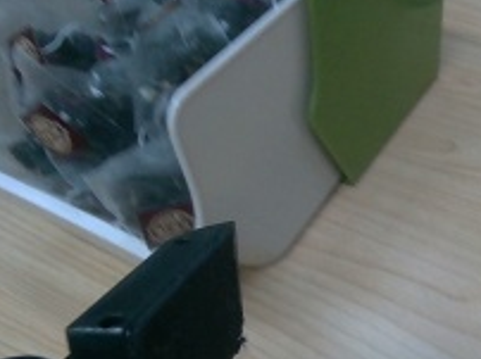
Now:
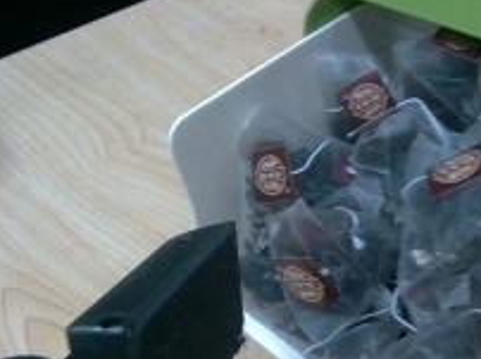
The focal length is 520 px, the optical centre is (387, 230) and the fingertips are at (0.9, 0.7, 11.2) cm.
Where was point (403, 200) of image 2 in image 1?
[132, 53]
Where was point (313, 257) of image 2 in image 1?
[50, 104]
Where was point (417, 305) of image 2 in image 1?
[148, 133]
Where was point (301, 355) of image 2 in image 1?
[67, 202]
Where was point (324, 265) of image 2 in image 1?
[63, 110]
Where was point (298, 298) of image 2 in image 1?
[55, 151]
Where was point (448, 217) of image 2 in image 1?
[150, 47]
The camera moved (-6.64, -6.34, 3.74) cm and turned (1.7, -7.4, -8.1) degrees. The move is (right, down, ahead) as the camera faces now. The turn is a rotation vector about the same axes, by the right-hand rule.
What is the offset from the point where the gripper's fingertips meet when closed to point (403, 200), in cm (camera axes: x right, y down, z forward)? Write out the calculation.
Same point in image 1: (132, 53)
Lens distortion: small
With the camera's turn undone = (132, 53) rotated by (-1.7, 7.4, 8.1) degrees = (237, 51)
Disparity in x = 237 - 403 = -166 px
Pixels from centre = 237 - 387 = -150 px
Depth = (focal length × move right - pixels from centre × move ahead) / disparity = (520 × (-6.64) - (-150) × 3.74) / (-166) = (-3452.8 - (-561)) / (-166) = -2891.8 / (-166) = 17.4 cm
Right of the camera = (x - centre x) × depth / focal length = (403 - 387) × 17.4 / 520 = 0.5 cm
Down from the camera = (y - centre y) × depth / focal length = (200 - 230) × 17.4 / 520 = -1.0 cm
From the fingertips = (right, down, depth) - fingertips = (0.5, -1.0, 17.4) - (0.9, 0.7, 11.2) = (-0.4, -1.7, 6.2) cm
Between the fingers? no
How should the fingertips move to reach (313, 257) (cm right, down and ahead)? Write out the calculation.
Same point in image 1: (50, 104)
Lens distortion: small
With the camera's turn undone = (50, 104) rotated by (-1.7, 7.4, 8.1) degrees = (158, 90)
Disparity in y = 90 - 257 = -167 px
Pixels from centre = 90 - 230 = -140 px
Depth = (focal length × move down - pixels from centre × move ahead) / disparity = (520 × (-6.34) - (-140) × 3.74) / (-167) = (-3296.8 - (-523.6)) / (-167) = -2773.2 / (-167) = 16.6 cm
Right of the camera = (x - centre x) × depth / focal length = (313 - 387) × 16.6 / 520 = -2.4 cm
Down from the camera = (y - centre y) × depth / focal length = (257 - 230) × 16.6 / 520 = 0.9 cm
From the fingertips = (right, down, depth) - fingertips = (-2.4, 0.9, 16.6) - (0.9, 0.7, 11.2) = (-3.3, 0.2, 5.4) cm
Between the fingers? no
